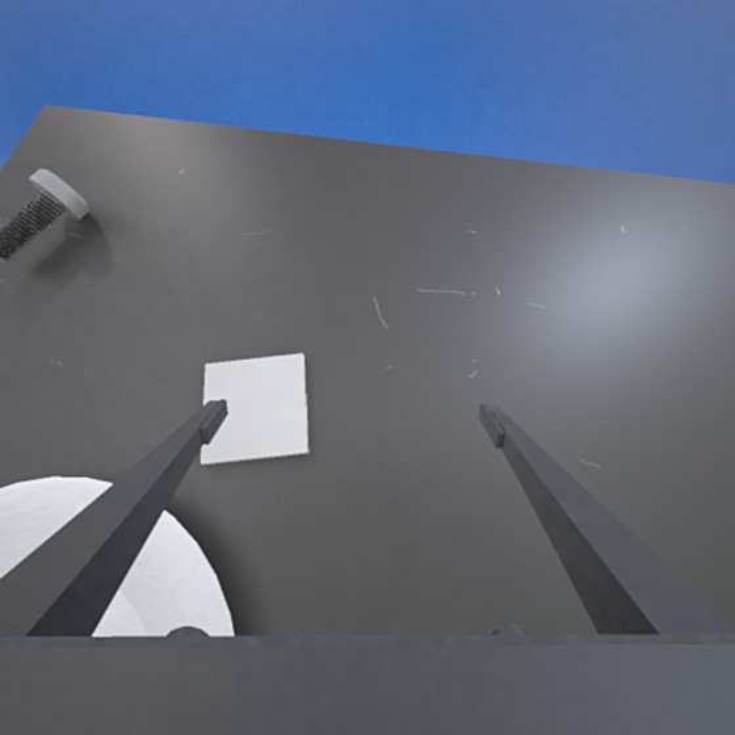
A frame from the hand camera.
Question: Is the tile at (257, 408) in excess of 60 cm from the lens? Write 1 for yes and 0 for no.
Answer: 0

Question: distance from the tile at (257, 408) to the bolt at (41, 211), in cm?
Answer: 23.1 cm

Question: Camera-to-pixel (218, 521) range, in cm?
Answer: 23.0 cm

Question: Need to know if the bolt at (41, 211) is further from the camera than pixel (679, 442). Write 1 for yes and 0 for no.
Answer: 1

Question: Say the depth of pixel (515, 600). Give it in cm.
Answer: 21.0 cm

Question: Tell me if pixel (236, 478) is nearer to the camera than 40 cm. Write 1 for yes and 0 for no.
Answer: 1

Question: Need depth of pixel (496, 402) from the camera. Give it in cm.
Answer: 24.9 cm

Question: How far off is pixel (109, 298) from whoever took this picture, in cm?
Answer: 28.7 cm

